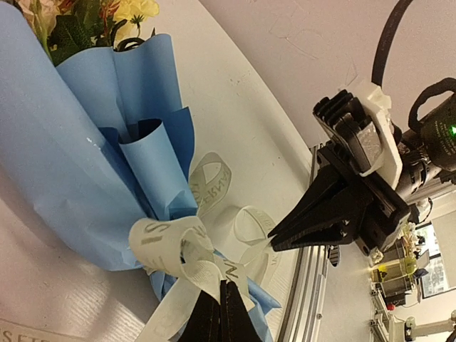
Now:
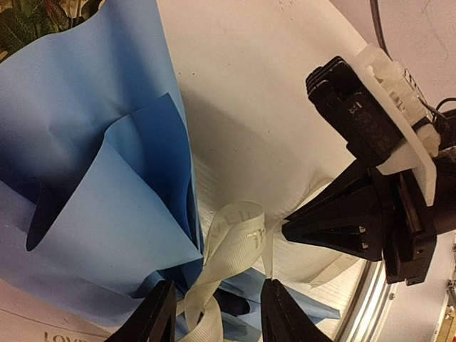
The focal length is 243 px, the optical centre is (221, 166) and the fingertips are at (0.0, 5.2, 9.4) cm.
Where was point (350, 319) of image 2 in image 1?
[287, 330]
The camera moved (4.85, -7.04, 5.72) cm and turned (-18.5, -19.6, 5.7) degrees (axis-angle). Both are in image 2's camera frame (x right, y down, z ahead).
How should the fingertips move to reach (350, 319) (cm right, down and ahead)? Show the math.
Same point in image 1: (287, 330)
Lens distortion: too large to triangulate
Depth by eye ~ 23.8 cm
Right of the camera ~ 16.5 cm
Down from the camera ~ 19.6 cm
Offset = (right, down, depth) - fingertips = (16.5, 19.6, 23.8) - (0.0, 5.2, 9.4) = (16.5, 14.4, 14.4) cm
Would closing now pinch that exact spot? no
